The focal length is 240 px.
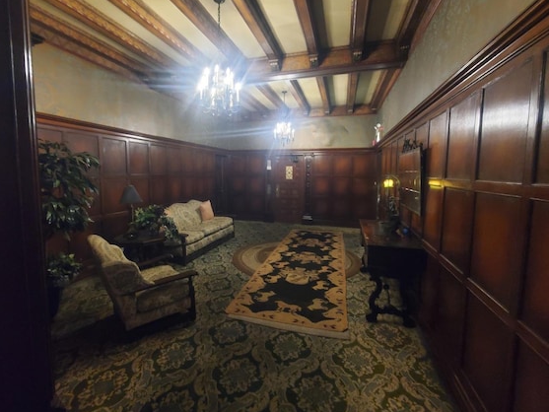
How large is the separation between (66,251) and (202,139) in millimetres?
3846

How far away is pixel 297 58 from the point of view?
344 centimetres

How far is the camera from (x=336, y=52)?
3.33 metres

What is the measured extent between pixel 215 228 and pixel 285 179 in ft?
10.1

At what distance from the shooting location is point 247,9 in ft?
7.66

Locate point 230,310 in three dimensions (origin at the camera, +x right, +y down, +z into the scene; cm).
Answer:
(-50, 115, 269)

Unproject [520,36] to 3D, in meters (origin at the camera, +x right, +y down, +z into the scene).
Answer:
(1.19, -0.82, 1.17)

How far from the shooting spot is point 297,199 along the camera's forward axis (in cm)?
717

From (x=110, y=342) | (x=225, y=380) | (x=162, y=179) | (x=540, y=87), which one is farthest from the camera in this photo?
(x=162, y=179)

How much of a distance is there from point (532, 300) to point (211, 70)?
3.41m

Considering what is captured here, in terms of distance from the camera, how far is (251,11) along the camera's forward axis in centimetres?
238

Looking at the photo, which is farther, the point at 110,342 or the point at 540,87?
the point at 110,342

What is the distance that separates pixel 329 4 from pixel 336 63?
0.97 m

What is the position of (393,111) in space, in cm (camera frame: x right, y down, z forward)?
(209, -168, 424)

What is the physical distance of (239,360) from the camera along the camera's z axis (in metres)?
2.05

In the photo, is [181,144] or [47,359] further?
[181,144]

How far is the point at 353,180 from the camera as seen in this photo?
6682mm

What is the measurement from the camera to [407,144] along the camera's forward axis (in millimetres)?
3063

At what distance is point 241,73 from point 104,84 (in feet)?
6.89

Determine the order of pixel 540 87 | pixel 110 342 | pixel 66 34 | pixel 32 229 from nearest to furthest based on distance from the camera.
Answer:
pixel 32 229, pixel 540 87, pixel 110 342, pixel 66 34

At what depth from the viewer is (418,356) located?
7.07 feet

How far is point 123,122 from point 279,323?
12.8 feet

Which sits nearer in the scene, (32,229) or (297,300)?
(32,229)
